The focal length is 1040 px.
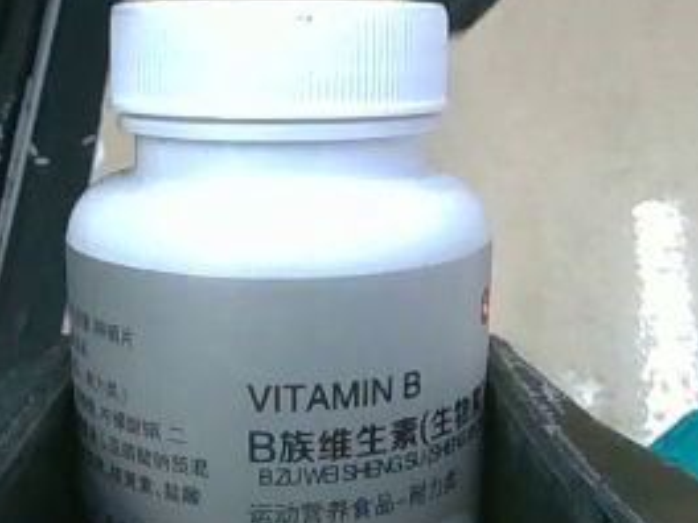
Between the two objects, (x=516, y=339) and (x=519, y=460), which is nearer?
(x=519, y=460)

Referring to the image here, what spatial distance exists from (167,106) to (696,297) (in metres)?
0.28

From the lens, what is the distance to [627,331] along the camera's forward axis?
350mm

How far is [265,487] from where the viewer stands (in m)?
0.10

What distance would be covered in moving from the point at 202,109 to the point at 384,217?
2.1 centimetres

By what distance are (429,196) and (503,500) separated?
37mm

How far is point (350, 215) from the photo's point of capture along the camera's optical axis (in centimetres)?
10.3

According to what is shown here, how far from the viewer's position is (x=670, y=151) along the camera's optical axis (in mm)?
376

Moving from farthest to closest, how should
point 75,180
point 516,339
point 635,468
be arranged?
point 75,180 > point 516,339 > point 635,468

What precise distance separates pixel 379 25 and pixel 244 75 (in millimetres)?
15

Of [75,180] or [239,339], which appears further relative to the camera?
[75,180]

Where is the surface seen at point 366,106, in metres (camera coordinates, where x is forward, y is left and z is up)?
(0.104, -0.002, 0.015)

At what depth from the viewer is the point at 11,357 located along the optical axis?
385 mm

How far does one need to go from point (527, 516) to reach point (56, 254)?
320 millimetres

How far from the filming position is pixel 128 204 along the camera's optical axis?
0.351 feet

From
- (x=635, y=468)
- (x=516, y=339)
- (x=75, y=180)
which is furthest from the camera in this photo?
(x=75, y=180)

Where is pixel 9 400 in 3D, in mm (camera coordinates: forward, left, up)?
(113, 38, -15)

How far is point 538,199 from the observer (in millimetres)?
376

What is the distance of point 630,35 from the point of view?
1.313ft

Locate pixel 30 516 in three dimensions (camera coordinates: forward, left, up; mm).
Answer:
(101, 31, -25)

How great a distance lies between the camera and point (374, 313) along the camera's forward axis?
10.3 centimetres

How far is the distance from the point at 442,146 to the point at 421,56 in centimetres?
28.6
